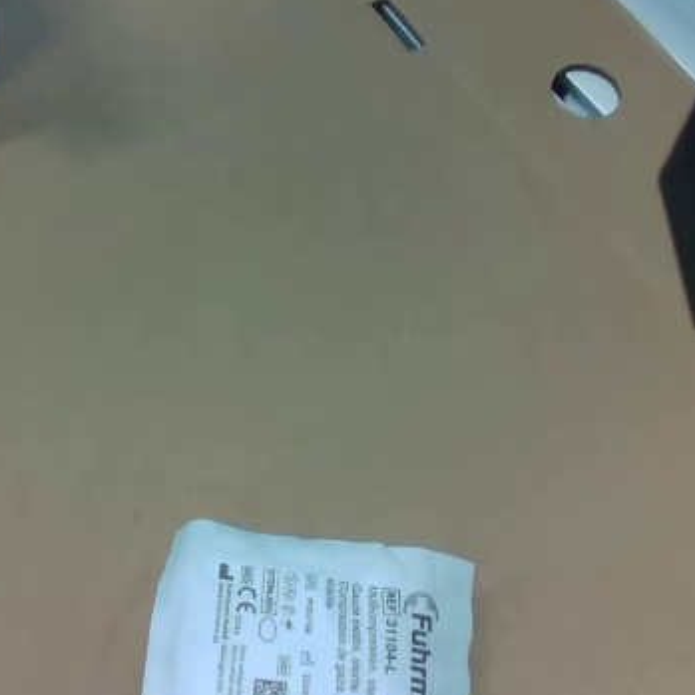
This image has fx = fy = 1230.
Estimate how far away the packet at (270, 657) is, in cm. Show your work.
Actual size ≈ 8.4 cm
Edges: (147, 652), (468, 665)
Size in pixels = sqrt((468 - 147)^2 + (665 - 652)^2) = 321 px
Depth = focal length * actual size / size in pixels = 1230 * 8.4 / 321 = 32.2 cm
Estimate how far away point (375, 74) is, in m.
0.453
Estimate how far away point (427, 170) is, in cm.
43.0
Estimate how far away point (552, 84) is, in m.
0.453
